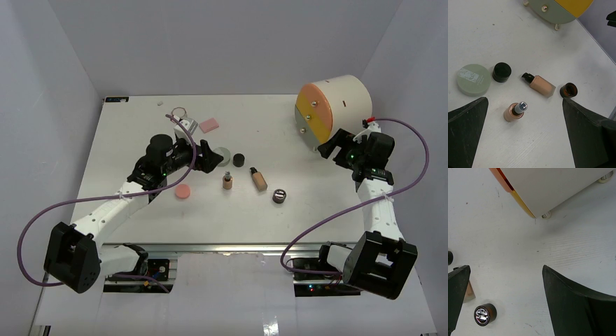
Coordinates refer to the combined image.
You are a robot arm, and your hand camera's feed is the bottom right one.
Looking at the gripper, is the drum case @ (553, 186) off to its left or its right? right
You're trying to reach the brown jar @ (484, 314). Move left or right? left
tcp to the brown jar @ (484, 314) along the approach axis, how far about 0.8 cm
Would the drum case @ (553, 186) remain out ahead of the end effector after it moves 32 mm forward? yes
